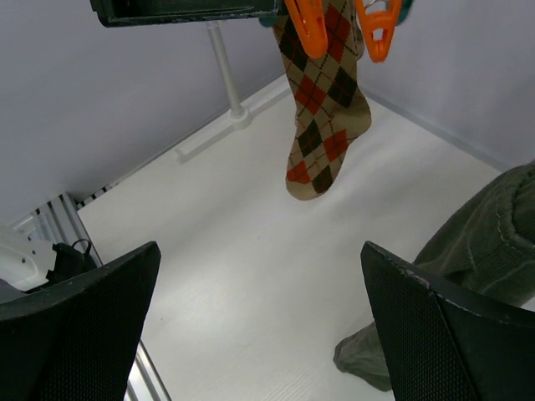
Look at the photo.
the orange clip at 307,17 L-R distance from jaws	Right 3.0 centimetres.
distance camera to the orange clip at 307,17	21.0 centimetres.
